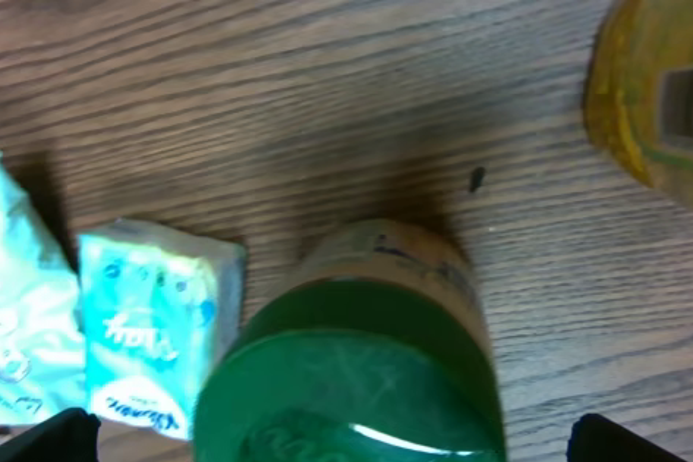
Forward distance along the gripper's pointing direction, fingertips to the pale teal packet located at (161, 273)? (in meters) 0.068
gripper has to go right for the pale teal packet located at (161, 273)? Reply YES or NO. NO
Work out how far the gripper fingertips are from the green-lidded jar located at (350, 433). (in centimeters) 0.6
